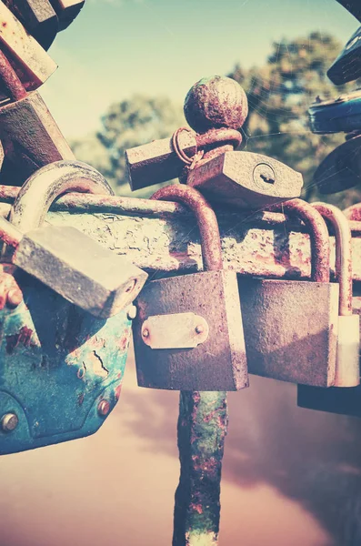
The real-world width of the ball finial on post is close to 1.2 inches.
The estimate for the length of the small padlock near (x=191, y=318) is 3.3 inches.
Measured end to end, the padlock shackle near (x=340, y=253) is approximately 2.1 inches.
